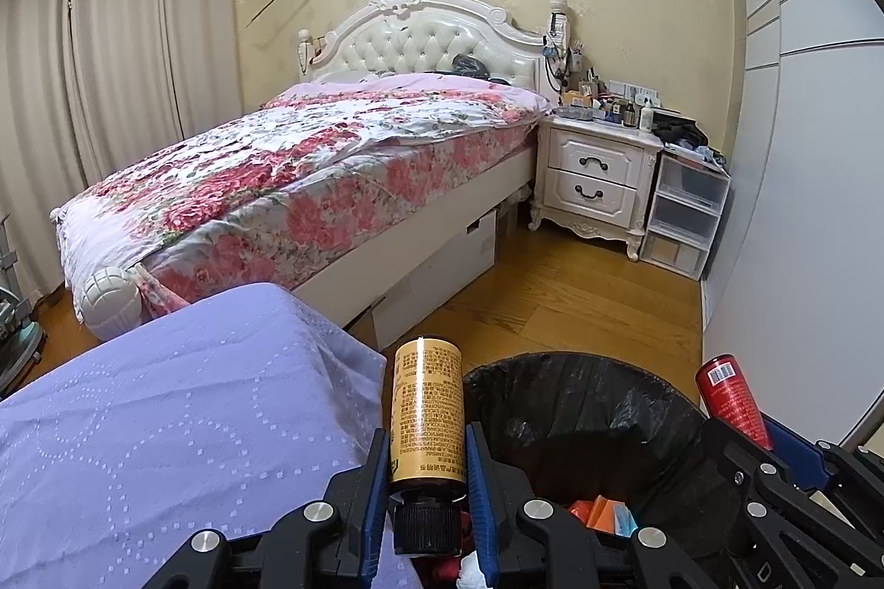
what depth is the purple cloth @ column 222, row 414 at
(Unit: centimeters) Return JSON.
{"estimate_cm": 19.1}
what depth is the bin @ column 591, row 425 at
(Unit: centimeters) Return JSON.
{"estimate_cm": 30.0}
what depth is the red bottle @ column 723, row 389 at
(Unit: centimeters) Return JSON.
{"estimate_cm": 12.5}
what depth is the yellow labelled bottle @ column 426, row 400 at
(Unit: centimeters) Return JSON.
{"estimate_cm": 11.2}
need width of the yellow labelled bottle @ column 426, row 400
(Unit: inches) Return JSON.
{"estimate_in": 0.8}
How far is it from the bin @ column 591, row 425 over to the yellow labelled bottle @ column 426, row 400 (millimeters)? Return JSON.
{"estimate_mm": 241}
